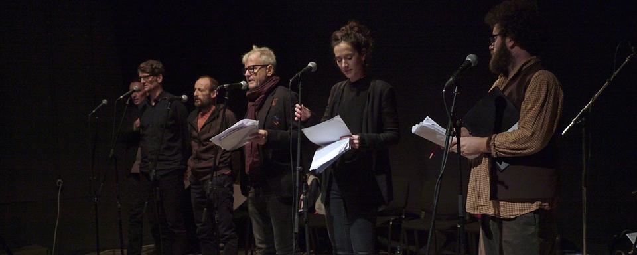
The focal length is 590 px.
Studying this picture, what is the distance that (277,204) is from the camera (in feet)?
11.2

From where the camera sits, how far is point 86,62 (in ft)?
19.2

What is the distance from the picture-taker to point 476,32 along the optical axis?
5141mm

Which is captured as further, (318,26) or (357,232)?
(318,26)

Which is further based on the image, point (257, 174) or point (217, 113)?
point (217, 113)

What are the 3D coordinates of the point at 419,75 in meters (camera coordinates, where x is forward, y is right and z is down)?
(5.36, 0.92, -0.48)

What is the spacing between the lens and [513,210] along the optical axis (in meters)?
2.27

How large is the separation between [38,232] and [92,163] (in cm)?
138

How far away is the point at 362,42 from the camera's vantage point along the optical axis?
303cm

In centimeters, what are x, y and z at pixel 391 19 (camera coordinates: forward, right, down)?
(540, 67, -99)

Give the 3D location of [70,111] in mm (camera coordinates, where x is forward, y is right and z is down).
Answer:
(5809, -2458, -161)

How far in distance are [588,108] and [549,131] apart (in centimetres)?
139

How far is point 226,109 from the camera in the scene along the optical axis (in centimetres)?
500

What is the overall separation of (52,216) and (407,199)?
3.46 metres

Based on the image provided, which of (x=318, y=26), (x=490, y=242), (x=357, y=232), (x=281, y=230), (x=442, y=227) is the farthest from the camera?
(x=318, y=26)

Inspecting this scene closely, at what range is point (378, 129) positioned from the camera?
296 cm

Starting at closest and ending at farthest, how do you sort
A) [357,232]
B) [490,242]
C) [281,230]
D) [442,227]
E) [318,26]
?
1. [490,242]
2. [357,232]
3. [281,230]
4. [442,227]
5. [318,26]

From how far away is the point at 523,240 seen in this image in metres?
2.24

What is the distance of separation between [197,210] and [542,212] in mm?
3222

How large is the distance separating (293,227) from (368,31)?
3.68 feet

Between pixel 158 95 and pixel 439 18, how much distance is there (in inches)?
100

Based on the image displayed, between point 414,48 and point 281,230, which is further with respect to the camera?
point 414,48

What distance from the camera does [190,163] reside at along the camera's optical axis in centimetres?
496
